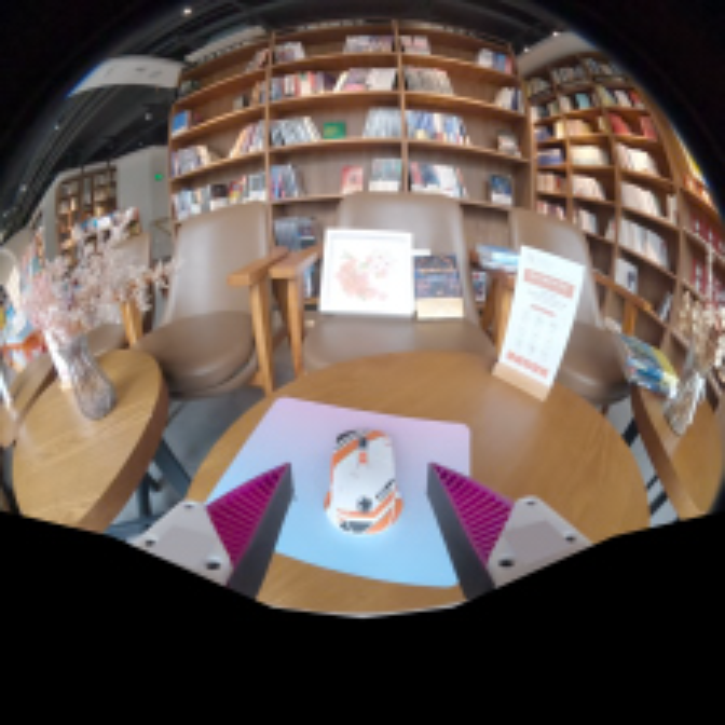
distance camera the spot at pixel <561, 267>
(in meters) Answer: 0.296 m.
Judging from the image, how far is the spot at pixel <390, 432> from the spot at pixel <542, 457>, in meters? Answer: 0.200 m.
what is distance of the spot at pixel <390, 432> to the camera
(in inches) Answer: 13.3 in.
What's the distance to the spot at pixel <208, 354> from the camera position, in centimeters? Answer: 68.6 cm.
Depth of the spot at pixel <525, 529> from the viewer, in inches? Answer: 2.9 in.
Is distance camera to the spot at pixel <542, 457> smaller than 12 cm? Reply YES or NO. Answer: NO.
